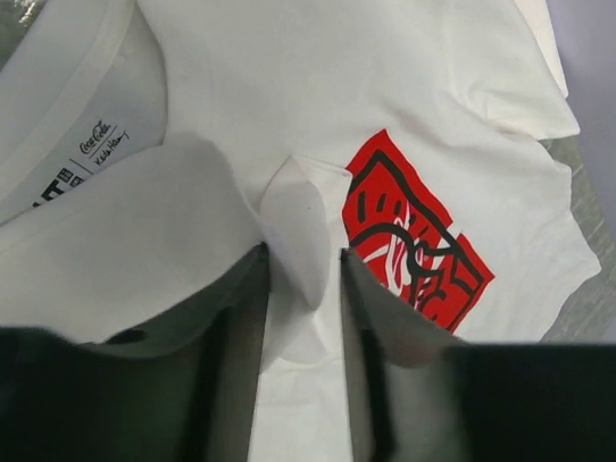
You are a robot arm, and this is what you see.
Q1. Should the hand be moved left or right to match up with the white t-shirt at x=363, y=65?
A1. Right.

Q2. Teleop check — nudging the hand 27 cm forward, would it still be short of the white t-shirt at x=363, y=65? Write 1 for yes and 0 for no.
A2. 0

